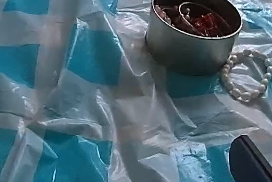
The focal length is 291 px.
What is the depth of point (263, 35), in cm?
32.2
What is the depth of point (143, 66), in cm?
28.6
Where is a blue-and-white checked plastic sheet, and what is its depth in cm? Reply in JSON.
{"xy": [65, 174], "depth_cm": 19.8}
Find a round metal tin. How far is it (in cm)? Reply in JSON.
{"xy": [191, 44], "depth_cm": 26.2}
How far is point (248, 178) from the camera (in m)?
0.090
